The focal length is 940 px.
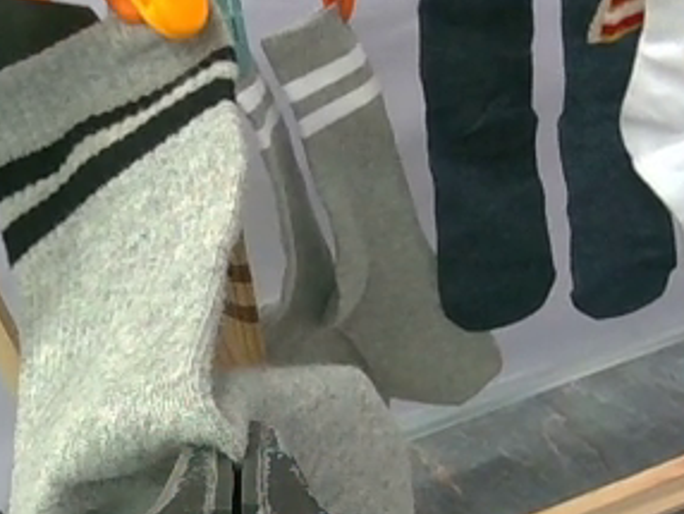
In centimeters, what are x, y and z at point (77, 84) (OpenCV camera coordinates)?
(-6.7, -4.4, 23.5)

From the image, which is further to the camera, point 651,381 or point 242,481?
point 651,381

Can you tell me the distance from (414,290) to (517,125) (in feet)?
0.33

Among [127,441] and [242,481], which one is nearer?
[242,481]

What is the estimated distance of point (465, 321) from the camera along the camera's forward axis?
52.1 centimetres

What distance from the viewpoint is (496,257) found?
1.665 feet

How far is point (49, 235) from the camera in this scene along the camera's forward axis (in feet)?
0.75

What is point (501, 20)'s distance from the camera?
42.8 cm

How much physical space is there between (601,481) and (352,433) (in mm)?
512

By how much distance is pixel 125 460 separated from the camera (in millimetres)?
152

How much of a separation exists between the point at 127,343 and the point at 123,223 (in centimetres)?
4.6

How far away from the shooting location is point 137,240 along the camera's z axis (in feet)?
0.69

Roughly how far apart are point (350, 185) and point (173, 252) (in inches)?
10.53

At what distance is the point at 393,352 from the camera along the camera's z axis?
51.6cm

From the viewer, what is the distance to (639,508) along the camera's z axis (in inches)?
23.90

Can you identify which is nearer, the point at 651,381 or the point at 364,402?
the point at 364,402

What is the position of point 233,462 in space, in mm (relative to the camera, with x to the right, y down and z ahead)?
(-15, 28, 124)
